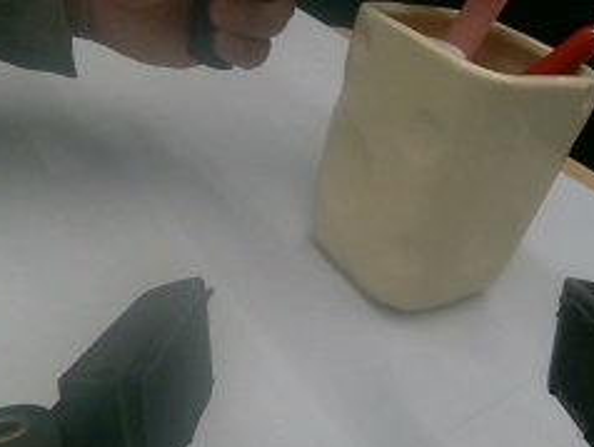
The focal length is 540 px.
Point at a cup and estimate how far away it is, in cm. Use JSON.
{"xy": [443, 176], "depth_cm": 19.4}
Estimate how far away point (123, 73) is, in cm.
37.0
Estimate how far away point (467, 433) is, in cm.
20.1
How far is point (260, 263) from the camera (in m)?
0.247
